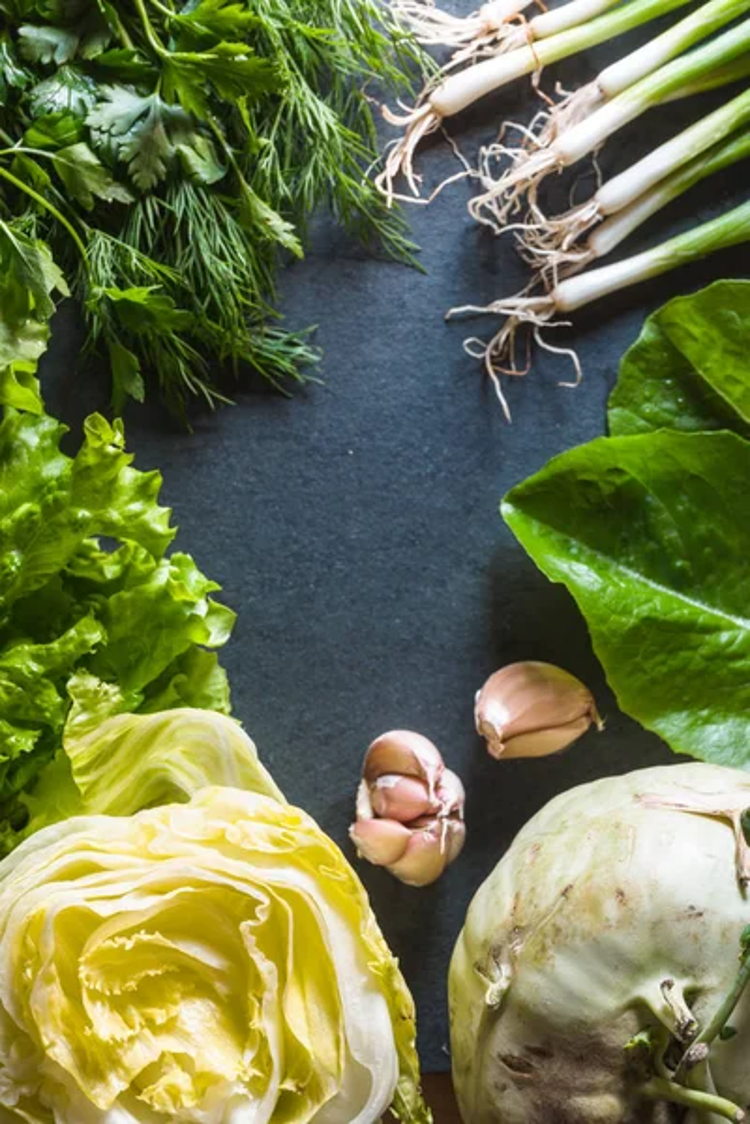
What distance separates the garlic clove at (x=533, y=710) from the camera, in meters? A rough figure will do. 0.55m
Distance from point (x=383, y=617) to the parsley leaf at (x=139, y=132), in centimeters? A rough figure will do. 15cm
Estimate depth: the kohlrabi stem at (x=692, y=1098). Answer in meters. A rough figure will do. 0.45m
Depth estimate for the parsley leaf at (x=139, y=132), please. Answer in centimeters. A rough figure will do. 51cm
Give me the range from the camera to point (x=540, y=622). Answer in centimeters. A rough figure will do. 57cm
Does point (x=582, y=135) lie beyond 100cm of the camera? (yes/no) no
